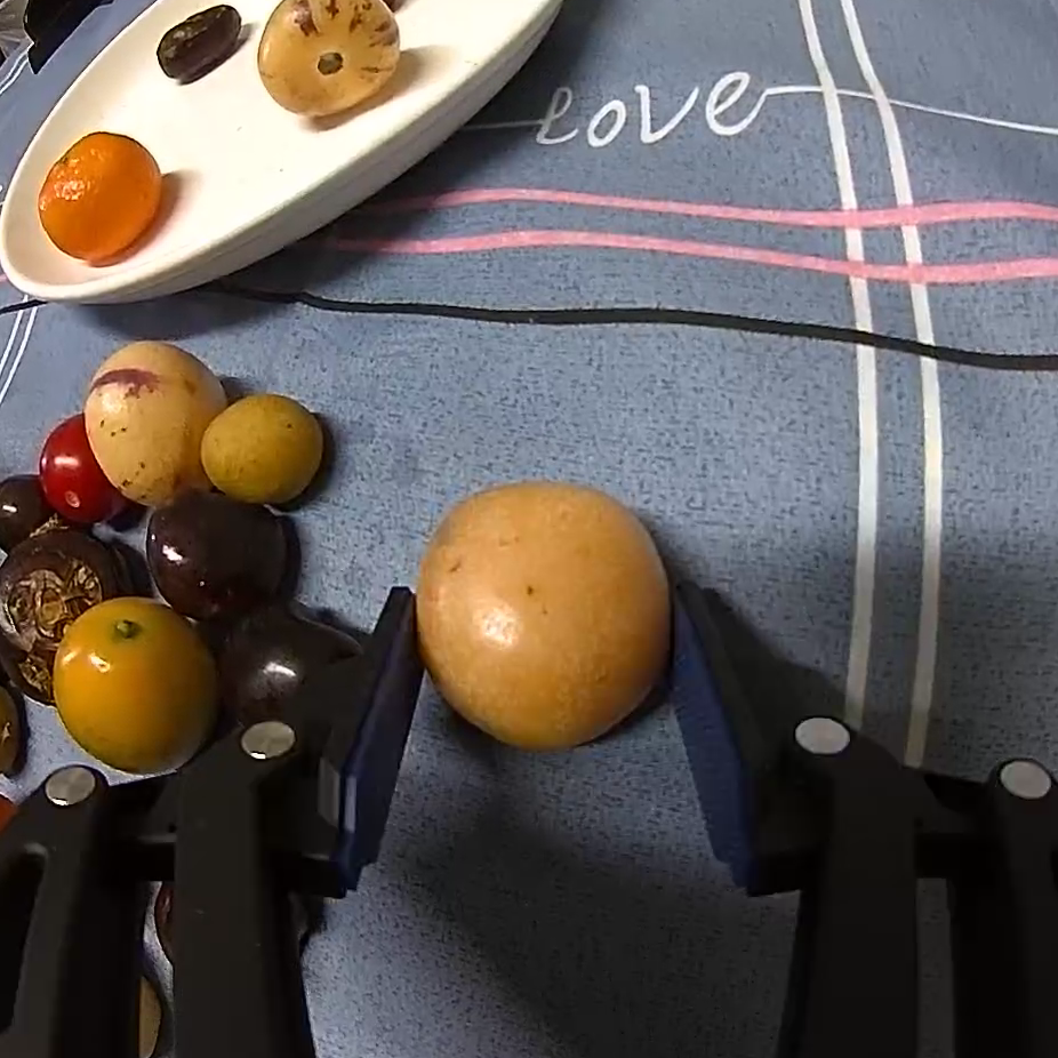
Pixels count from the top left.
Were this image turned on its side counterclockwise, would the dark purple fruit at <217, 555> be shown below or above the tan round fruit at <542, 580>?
below
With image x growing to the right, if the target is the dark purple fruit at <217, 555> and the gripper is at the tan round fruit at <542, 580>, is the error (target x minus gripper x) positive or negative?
negative
